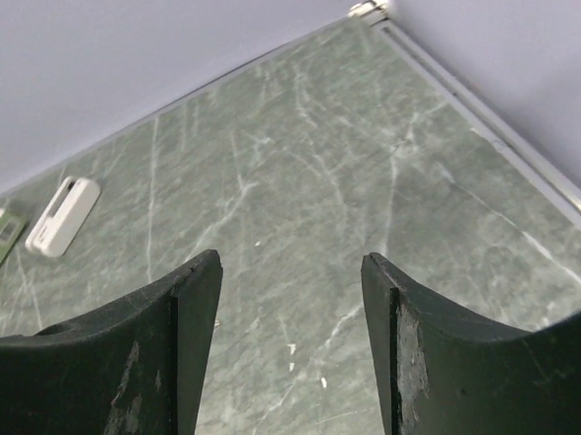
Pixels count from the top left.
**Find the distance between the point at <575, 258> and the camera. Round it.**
approx. 32 centimetres

